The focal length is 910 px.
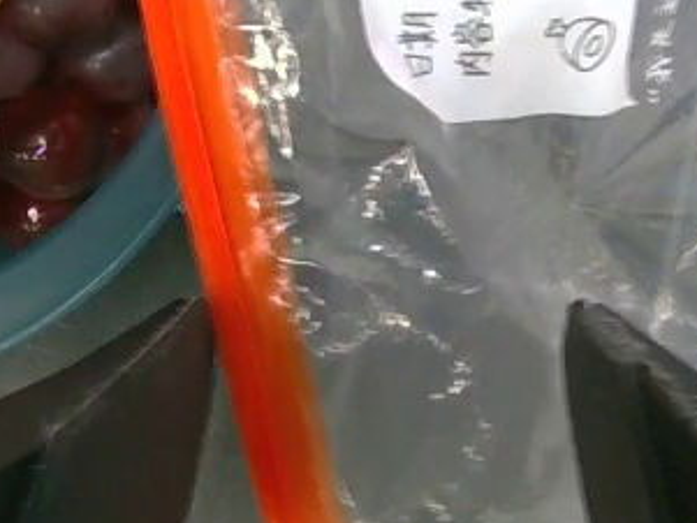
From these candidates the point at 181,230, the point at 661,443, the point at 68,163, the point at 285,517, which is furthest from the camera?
the point at 181,230

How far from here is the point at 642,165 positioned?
0.607 ft

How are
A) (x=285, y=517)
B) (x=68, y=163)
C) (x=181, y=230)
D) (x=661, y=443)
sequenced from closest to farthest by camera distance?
(x=661, y=443), (x=285, y=517), (x=68, y=163), (x=181, y=230)

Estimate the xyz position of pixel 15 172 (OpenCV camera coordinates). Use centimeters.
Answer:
(-6.0, -1.6, 16.8)

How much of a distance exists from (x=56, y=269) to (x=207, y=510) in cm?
9.3

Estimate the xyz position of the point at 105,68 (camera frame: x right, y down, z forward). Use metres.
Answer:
(-0.043, -0.034, 0.162)

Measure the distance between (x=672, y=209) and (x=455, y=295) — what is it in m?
0.059

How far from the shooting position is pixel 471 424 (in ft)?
0.568

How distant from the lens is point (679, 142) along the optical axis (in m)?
0.187

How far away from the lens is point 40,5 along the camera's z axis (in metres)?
0.148

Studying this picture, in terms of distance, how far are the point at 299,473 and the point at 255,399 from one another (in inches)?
0.53

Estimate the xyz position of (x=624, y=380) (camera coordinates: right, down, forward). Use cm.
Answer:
(3.5, 1.5, 11.4)

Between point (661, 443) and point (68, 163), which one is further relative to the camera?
point (68, 163)

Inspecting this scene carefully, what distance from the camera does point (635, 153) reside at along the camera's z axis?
0.601ft

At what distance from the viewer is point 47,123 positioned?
0.539 ft

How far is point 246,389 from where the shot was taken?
132mm

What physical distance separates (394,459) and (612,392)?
0.059 meters

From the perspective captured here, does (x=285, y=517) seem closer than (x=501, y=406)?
Yes

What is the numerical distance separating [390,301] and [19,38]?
77 mm

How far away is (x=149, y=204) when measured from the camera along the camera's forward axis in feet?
0.489

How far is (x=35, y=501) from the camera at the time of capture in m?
0.083

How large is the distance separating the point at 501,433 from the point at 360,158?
63 mm

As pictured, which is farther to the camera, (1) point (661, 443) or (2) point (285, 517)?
(2) point (285, 517)
